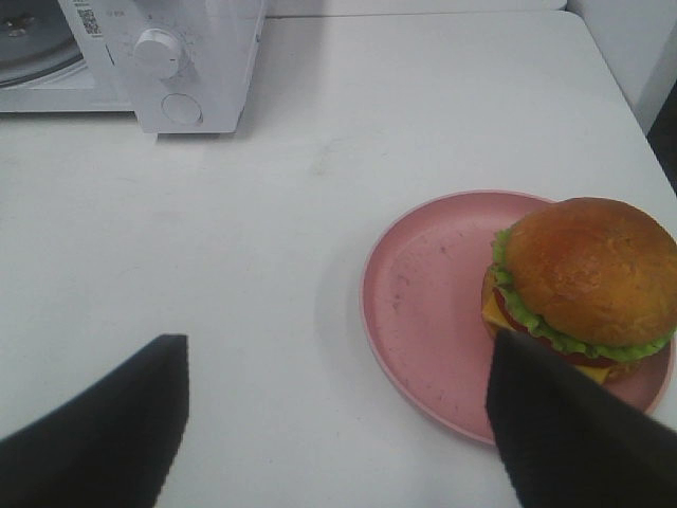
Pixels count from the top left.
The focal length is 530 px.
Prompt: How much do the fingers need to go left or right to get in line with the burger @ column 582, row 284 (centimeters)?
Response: Estimate: 14.1 centimeters right.

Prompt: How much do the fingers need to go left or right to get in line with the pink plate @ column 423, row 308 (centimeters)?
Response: Estimate: 6.9 centimeters right.

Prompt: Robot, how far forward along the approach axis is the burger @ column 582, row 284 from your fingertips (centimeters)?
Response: Around 16.5 centimeters forward.

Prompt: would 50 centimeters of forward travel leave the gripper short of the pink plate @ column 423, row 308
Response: nope

